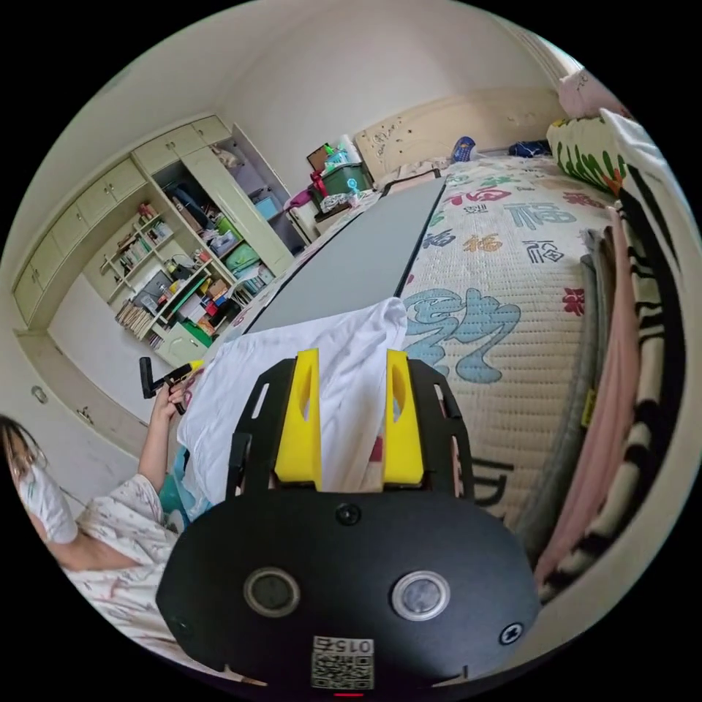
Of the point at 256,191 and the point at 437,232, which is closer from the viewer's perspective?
the point at 437,232

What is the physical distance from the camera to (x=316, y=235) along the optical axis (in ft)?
8.761

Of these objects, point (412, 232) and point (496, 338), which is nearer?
point (496, 338)

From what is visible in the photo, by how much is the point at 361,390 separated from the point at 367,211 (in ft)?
4.342

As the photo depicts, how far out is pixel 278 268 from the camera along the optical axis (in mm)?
3122

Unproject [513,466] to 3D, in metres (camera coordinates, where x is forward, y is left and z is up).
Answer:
(0.147, -0.157, -0.106)

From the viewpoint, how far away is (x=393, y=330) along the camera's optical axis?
0.318m

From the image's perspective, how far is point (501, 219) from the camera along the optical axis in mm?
386

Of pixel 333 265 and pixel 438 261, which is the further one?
pixel 333 265

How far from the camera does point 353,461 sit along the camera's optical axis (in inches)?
8.88

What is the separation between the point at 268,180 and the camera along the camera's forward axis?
101.18 inches

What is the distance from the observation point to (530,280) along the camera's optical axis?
25.0 centimetres

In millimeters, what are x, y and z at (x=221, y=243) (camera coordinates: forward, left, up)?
(2416, 1928, 1655)

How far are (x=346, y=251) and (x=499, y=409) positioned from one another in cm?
69.2

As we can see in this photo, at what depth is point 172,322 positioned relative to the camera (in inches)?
89.07

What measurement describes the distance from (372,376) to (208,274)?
319.5 centimetres

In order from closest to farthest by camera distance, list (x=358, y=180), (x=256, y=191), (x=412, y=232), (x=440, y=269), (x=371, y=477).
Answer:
(x=371, y=477) < (x=440, y=269) < (x=412, y=232) < (x=358, y=180) < (x=256, y=191)

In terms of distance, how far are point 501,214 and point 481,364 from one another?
50.3 cm

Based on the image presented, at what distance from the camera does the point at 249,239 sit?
2664 mm

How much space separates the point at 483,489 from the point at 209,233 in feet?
12.184

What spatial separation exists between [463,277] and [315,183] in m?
2.746

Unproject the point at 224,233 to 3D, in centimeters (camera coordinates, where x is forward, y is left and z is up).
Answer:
(246.6, 193.9, 186.7)

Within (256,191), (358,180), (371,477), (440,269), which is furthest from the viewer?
(256,191)
